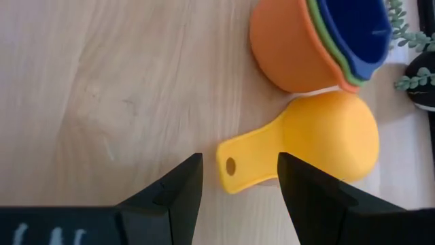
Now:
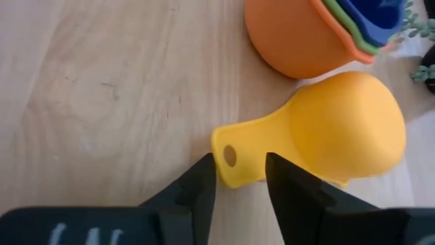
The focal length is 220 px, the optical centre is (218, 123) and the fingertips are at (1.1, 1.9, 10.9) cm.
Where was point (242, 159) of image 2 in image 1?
[240, 168]
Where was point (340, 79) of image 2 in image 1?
[329, 101]
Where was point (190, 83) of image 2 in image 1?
[198, 98]
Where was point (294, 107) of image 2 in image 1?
[287, 119]
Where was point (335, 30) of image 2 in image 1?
[328, 64]
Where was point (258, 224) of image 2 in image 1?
[250, 224]
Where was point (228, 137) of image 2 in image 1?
[229, 150]
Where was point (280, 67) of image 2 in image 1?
[278, 81]
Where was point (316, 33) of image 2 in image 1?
[312, 61]
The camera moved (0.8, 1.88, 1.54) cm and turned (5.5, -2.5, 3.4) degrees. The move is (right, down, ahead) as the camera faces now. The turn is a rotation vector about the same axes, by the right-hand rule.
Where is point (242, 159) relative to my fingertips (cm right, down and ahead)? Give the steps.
Match in image 1: (240, 168)
Lens distortion: small
With the camera's turn undone = (240, 168) rotated by (-5.5, 2.5, -3.4) degrees = (254, 189)
Parallax in y = 189 − 159 = 30 px
Pixels from centre = 189 − 123 = 66 px
Depth = (focal length × move down − pixels from centre × move ahead) / parallax = (220 × 1.88 − 66 × 1.54) / 30 = (413.6 − 101.64) / 30 = 311.96 / 30 = 10.4 cm
Right of the camera = (x − centre x) × depth / focal length = (242 − 218) × 10.4 / 220 = 1.1 cm
Down from the camera = (y − centre y) × depth / focal length = (159 − 123) × 10.4 / 220 = 1.7 cm
From the fingertips = (right, down, depth) − fingertips = (1.1, 1.7, 10.4) − (1.1, 1.9, 10.9) = (0.0, -0.2, -0.5) cm
Between the fingers? yes
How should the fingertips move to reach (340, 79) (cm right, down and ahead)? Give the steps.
Match in image 1: (329, 101)
Lens distortion: small
With the camera's turn undone = (329, 101) rotated by (-5.5, 2.5, -3.4) degrees = (340, 115)
Parallax in y = 115 − 79 = 36 px
Pixels from centre = 115 − 123 = -8 px
Depth = (focal length × move down − pixels from centre × move ahead) / parallax = (220 × 1.88 − (-8) × 1.54) / 36 = (413.6 − (-12.32)) / 36 = 425.92 / 36 = 11.8 cm
Right of the camera = (x − centre x) × depth / focal length = (340 − 218) × 11.8 / 220 = 6.5 cm
Down from the camera = (y − centre y) × depth / focal length = (79 − 123) × 11.8 / 220 = -2.4 cm
From the fingertips = (right, down, depth) − fingertips = (6.5, -2.4, 11.8) − (1.1, 1.9, 10.9) = (5.4, -4.3, 0.9) cm
Between the fingers? no
